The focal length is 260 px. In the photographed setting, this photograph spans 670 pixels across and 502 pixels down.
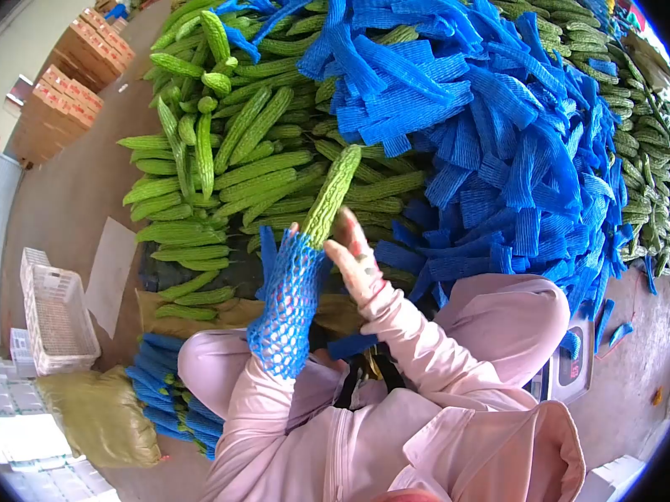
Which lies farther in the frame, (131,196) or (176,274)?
(176,274)

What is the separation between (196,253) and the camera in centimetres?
76.3

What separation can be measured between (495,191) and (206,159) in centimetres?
66.0

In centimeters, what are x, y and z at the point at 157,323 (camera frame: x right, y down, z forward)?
(-70.2, 29.9, 81.6)

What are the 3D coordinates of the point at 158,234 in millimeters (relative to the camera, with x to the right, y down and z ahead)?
(-575, -49, 695)

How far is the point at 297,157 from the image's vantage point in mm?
636

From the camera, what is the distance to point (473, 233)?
1.633ft

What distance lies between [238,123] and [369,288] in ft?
1.737

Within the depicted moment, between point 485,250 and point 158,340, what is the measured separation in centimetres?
109.0

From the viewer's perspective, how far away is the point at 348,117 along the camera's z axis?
0.461 m

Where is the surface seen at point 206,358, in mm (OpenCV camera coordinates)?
(-204, 175, 350)

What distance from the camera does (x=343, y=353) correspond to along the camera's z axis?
61.6 cm

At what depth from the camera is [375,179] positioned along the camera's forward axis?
2.023ft

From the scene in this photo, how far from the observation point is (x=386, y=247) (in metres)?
0.621

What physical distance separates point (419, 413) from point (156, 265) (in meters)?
1.033

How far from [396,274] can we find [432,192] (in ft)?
0.793

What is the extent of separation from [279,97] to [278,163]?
17.5cm

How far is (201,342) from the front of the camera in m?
0.360

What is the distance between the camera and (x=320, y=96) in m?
0.565
